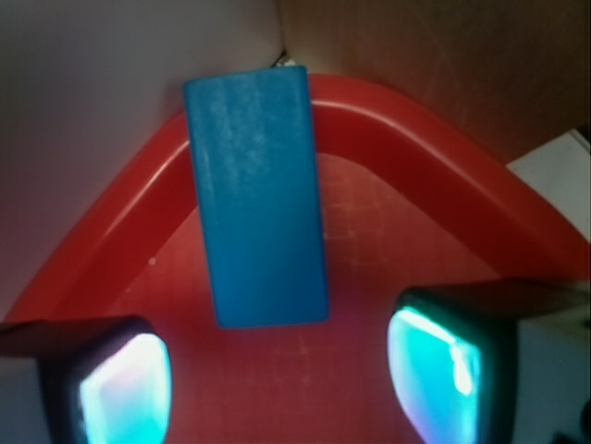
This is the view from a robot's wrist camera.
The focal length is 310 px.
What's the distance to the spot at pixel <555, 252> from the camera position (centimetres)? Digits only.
6.5
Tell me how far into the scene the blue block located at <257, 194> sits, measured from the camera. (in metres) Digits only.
0.074
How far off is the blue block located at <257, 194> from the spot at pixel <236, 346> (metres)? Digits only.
0.045
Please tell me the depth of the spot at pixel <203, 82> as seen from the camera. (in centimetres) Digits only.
7.2
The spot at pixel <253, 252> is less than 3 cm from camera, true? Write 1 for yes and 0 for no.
0
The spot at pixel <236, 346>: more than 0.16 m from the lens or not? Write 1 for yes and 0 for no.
0
